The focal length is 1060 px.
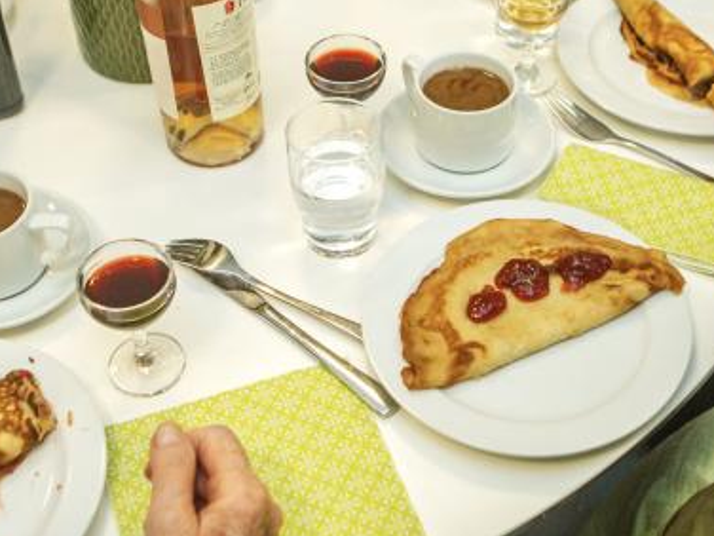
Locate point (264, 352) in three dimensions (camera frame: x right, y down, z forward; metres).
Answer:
(-0.10, 0.09, 1.11)

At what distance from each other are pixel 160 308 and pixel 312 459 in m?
0.21

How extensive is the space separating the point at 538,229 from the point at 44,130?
0.65 metres

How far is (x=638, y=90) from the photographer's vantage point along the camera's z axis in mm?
1372

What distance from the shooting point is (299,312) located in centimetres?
114

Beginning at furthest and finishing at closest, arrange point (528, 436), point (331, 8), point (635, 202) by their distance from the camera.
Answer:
1. point (331, 8)
2. point (635, 202)
3. point (528, 436)

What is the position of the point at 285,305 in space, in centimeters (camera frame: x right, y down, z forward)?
(-8, 4, 115)

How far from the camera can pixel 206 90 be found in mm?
1229

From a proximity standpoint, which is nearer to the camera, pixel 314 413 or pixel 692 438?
pixel 314 413

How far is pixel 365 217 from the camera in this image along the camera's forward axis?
1.19 m

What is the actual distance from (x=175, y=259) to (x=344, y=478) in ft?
1.12

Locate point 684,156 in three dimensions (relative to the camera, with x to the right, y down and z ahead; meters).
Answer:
(0.41, -0.14, 1.31)

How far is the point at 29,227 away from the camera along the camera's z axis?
1130mm

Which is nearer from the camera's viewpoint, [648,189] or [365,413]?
[365,413]

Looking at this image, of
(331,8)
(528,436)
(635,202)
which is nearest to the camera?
(528,436)

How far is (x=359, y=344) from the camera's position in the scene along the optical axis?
111 centimetres

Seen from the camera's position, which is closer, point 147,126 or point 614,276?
point 614,276

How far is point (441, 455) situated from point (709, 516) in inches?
11.5

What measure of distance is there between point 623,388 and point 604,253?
0.16 m

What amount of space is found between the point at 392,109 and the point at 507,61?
0.20 metres

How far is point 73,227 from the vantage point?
1.20 m

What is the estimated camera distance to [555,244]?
1.13 meters

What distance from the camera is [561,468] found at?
1000 mm
